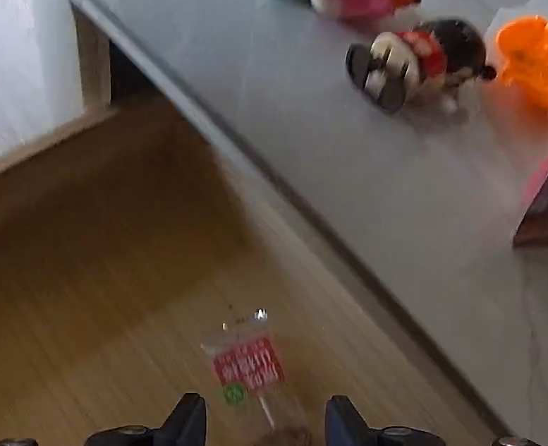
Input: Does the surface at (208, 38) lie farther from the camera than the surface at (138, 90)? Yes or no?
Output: No.
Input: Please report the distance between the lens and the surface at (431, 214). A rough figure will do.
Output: 18 cm.
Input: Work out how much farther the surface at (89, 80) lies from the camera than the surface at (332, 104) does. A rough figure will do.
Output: 9 cm.
